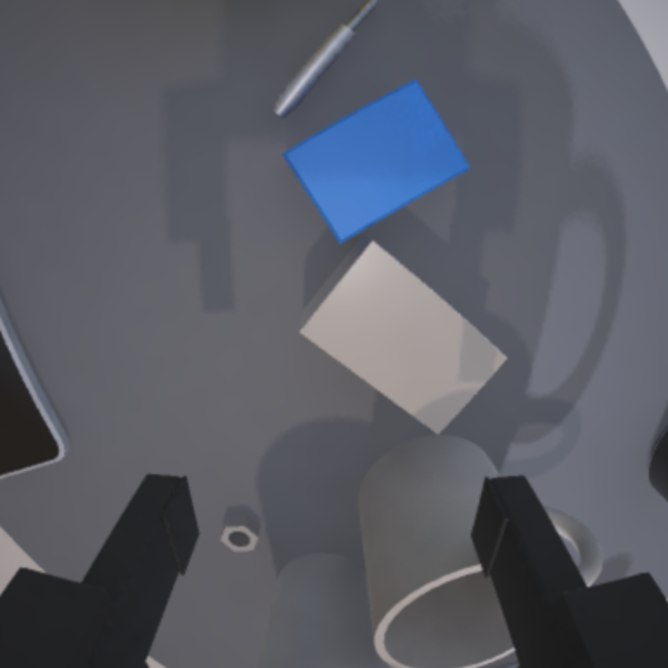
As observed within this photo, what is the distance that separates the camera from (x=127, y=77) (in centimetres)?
13.0

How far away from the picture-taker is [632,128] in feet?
0.459

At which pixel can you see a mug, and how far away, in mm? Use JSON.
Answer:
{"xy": [433, 549], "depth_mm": 115}

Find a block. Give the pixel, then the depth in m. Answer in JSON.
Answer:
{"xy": [400, 336], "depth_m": 0.132}

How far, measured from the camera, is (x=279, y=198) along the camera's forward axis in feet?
0.481

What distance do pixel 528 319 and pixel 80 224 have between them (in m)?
0.184

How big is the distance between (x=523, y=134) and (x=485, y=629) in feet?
0.635

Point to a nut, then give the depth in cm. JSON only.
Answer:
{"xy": [241, 539], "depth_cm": 18.5}

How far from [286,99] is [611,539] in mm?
287

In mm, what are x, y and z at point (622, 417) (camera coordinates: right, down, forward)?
(145, 40, 178)

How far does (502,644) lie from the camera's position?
123mm

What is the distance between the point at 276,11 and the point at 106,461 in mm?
205

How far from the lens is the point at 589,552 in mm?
136

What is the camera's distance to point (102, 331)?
0.157 m

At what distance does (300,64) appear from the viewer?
13.3 cm

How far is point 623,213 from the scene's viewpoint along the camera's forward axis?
15.0 centimetres

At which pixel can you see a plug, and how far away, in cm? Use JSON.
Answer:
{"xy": [321, 61], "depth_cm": 12.6}

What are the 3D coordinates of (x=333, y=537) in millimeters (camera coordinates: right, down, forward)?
(0, 98, 189)
